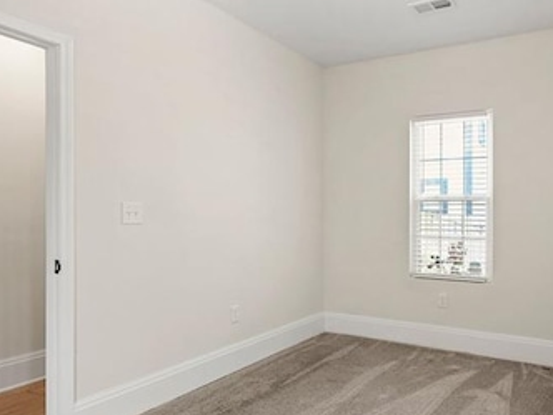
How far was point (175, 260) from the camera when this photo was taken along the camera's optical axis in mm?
3092

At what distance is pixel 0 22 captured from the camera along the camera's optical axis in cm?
237

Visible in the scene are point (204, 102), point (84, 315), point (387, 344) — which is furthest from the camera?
point (387, 344)

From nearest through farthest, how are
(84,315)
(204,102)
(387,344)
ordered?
1. (84,315)
2. (204,102)
3. (387,344)

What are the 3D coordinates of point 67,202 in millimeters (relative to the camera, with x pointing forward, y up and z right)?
(2542, 19, -1042)

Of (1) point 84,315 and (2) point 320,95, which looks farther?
(2) point 320,95

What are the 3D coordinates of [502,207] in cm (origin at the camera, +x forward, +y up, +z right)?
(339, 0, 192)

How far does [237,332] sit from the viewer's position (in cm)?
351

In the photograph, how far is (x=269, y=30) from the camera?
3.74 m

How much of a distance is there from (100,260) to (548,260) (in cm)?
318

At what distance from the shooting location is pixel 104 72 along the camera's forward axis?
2.72m

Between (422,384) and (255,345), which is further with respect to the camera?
(255,345)

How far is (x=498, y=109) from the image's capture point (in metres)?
3.42

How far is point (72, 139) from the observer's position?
8.42ft

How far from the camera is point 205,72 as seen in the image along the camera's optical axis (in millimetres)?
3313

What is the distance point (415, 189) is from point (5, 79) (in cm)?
329

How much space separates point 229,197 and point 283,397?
4.98 feet

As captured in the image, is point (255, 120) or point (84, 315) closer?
point (84, 315)

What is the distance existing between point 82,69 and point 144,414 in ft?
6.58

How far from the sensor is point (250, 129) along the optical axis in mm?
3688

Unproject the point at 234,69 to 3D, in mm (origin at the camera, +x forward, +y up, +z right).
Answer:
(3545, 1063, -282)

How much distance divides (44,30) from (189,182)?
1141mm

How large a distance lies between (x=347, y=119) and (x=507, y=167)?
1.64 m
